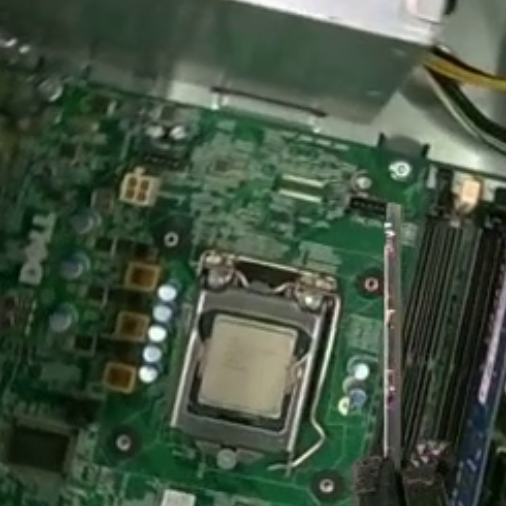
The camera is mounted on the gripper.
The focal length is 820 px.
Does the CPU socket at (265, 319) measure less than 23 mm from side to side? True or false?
false
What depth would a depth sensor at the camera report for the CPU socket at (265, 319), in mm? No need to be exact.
Seen from the camera, the CPU socket at (265, 319) lies at a depth of 296 mm.
